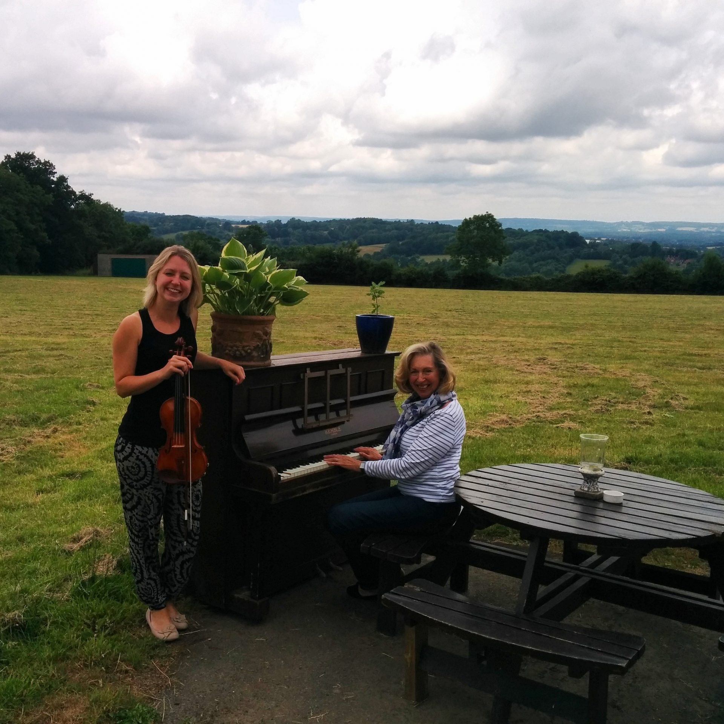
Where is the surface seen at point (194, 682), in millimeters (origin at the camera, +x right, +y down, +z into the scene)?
(-811, 1550, 3672)

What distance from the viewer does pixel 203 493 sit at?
4.37 m

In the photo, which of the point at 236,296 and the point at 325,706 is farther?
the point at 236,296

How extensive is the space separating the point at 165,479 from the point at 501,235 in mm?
73781

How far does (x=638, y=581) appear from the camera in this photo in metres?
4.01

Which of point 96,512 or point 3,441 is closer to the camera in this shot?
point 96,512

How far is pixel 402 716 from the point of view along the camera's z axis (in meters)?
3.44

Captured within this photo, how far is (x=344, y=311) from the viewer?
28531mm

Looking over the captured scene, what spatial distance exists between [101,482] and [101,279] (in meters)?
50.4

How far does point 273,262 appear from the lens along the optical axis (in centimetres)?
443

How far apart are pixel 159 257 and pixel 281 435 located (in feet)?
4.04

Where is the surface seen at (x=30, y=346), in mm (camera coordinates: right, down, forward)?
(-7175, -330, 16422)

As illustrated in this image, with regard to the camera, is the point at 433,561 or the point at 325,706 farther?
the point at 433,561

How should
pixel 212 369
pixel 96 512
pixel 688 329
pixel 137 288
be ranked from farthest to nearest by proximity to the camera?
pixel 137 288
pixel 688 329
pixel 96 512
pixel 212 369

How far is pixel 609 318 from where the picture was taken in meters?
28.3

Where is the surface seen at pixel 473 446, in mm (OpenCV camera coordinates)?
(1254, 952, 8570)

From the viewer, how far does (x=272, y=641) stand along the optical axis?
409cm

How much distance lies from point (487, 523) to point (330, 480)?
0.92 m

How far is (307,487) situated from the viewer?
4223 millimetres

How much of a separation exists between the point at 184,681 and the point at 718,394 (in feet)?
36.5

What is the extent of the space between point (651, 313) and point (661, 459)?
24543 mm

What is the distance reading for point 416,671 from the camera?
348cm

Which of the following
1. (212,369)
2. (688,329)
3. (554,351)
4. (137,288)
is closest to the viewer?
(212,369)
